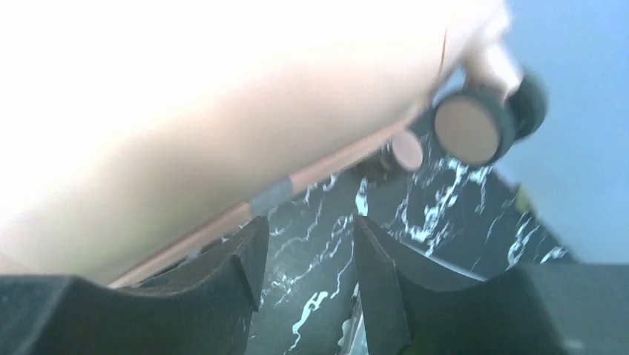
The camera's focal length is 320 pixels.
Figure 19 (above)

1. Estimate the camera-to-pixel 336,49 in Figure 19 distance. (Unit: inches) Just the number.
5.4
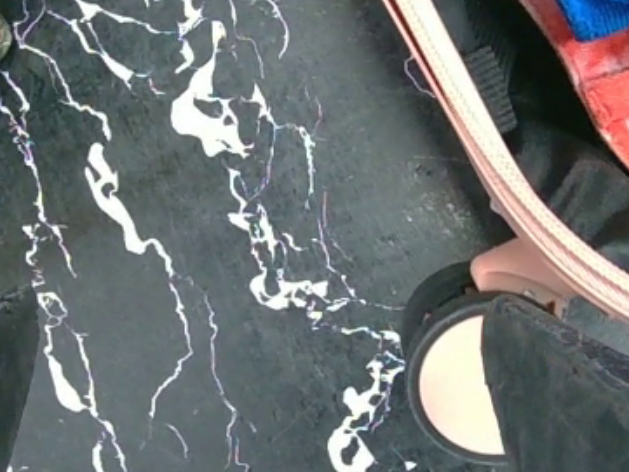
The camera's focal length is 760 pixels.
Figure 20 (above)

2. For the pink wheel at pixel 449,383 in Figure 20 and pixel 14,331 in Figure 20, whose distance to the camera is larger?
pink wheel at pixel 449,383 in Figure 20
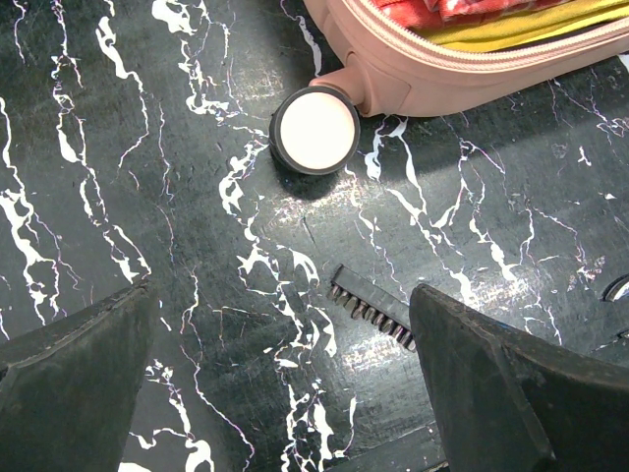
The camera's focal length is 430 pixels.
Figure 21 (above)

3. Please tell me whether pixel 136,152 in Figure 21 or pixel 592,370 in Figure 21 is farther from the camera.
pixel 136,152 in Figure 21
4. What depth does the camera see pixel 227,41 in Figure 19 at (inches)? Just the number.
4.7
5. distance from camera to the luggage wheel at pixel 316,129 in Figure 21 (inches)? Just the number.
10.3
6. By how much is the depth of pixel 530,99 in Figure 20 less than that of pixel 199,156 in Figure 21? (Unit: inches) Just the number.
3.4
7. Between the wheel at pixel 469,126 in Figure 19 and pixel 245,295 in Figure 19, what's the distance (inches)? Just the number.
6.8
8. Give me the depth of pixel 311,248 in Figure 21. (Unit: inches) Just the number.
12.1
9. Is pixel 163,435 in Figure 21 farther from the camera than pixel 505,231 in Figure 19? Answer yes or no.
No
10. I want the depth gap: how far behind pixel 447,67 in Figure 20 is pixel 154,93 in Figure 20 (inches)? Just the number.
5.6
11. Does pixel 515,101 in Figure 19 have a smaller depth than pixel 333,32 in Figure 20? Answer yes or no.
Yes
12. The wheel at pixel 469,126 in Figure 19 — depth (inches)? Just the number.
8.0
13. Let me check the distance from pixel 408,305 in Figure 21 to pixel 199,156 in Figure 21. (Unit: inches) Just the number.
7.2
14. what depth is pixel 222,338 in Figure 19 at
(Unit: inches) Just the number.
3.1
